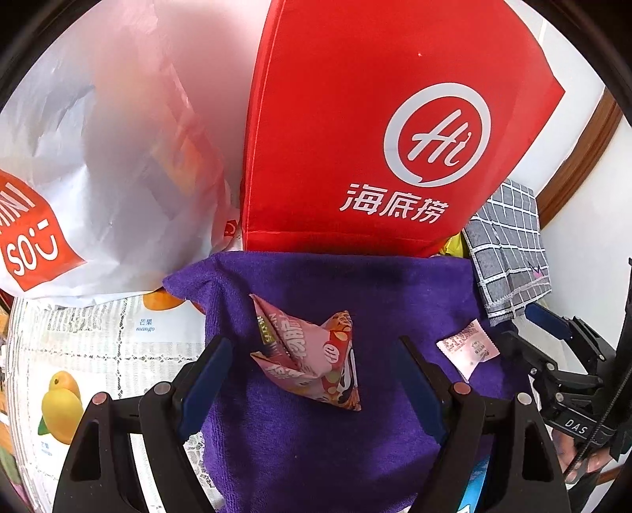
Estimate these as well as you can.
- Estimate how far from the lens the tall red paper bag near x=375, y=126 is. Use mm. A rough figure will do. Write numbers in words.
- One hundred eleven millimetres
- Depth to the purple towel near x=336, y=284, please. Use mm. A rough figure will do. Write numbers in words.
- Two hundred ten millimetres
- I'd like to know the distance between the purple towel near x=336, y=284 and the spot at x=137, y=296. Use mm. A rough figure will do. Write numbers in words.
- One hundred seventy-four millimetres
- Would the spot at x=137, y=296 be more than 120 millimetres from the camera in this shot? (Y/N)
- Y
